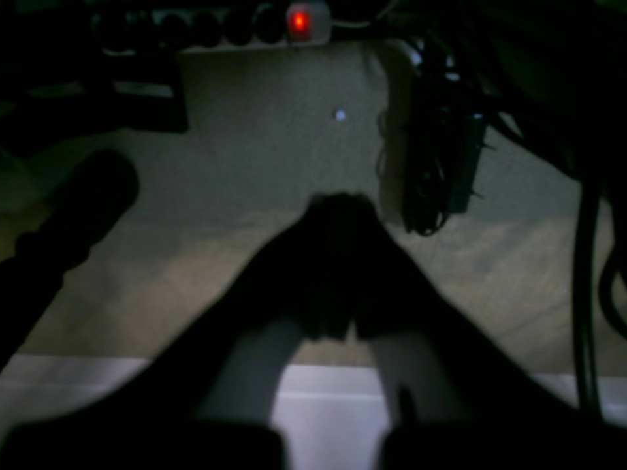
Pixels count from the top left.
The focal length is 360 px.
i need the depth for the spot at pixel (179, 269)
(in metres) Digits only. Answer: 0.511
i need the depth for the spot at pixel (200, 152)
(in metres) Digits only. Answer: 0.402
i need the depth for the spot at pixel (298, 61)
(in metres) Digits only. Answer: 0.337
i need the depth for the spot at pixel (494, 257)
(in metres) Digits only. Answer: 0.459
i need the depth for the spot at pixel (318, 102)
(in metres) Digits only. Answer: 0.355
